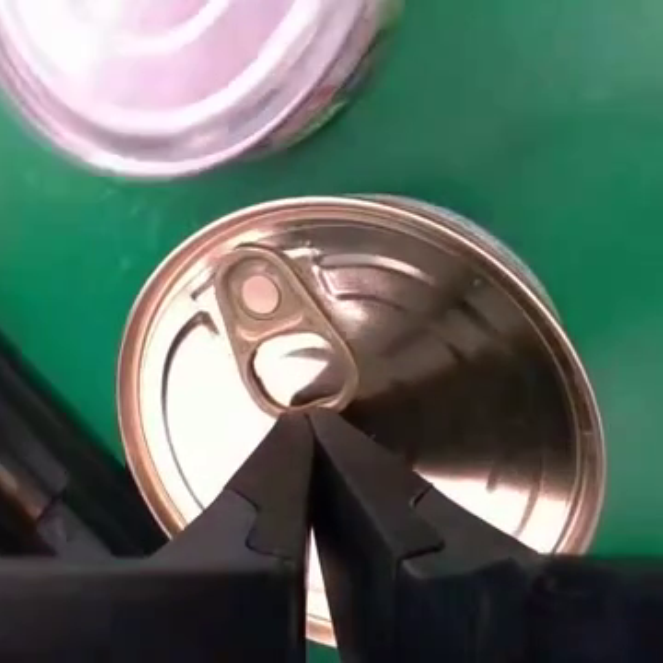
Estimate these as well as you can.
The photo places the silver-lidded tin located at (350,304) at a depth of 11 cm.
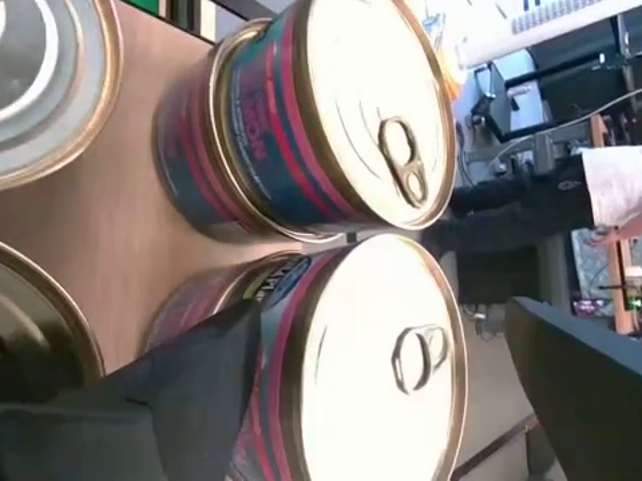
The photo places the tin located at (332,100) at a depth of 12 cm.
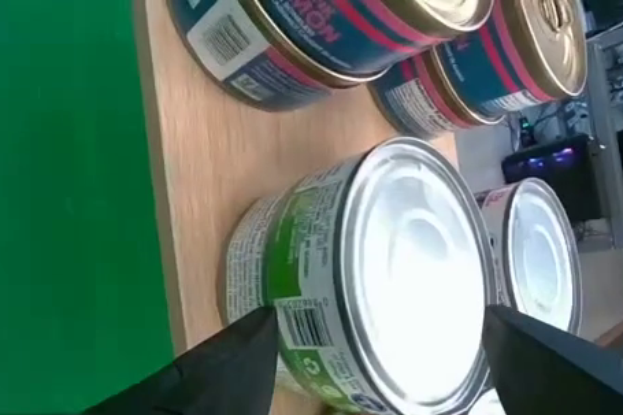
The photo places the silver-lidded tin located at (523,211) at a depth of 20 cm.
